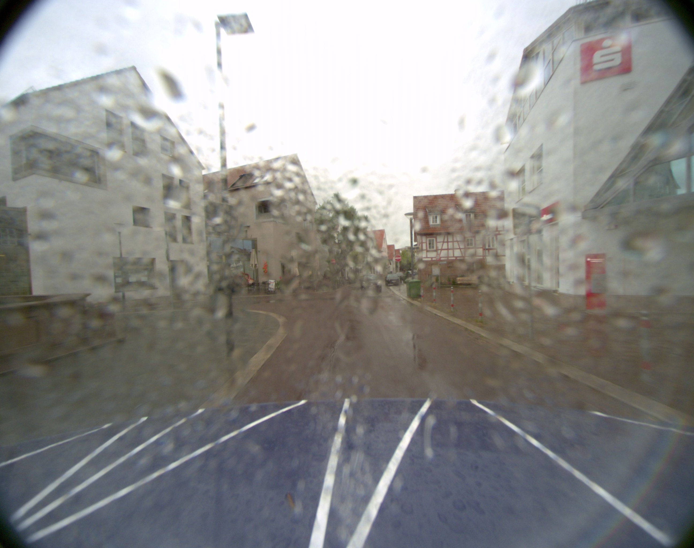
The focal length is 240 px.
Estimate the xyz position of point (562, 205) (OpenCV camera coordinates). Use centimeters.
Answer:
(765, -254, 870)

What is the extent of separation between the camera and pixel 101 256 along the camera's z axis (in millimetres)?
15212

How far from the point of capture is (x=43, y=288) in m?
13.0

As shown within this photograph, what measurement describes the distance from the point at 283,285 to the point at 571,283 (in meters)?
16.7

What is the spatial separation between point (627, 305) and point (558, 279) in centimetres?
214

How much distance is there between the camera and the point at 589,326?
25.9 feet

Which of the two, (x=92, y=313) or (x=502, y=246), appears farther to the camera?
(x=502, y=246)

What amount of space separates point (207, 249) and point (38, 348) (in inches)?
754

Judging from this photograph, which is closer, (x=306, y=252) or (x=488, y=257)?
(x=488, y=257)

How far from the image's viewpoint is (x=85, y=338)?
6.51m

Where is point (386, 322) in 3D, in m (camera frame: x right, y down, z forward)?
(1.29, 1.56, 8.35)

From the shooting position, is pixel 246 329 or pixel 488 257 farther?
pixel 488 257

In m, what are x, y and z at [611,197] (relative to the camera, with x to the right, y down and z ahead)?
(7.80, -2.36, 7.21)

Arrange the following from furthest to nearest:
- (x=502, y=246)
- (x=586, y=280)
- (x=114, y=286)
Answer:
(x=502, y=246)
(x=114, y=286)
(x=586, y=280)

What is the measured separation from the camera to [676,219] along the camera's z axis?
7.11 meters

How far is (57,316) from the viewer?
5.01 meters

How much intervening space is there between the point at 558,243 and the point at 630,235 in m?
2.04

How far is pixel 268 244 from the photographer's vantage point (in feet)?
84.5

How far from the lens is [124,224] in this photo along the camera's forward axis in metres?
16.3

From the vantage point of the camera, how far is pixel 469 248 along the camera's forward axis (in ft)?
83.7

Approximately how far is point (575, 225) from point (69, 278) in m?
24.1

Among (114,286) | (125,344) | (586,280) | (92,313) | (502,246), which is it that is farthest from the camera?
(502,246)

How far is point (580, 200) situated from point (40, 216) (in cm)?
2430
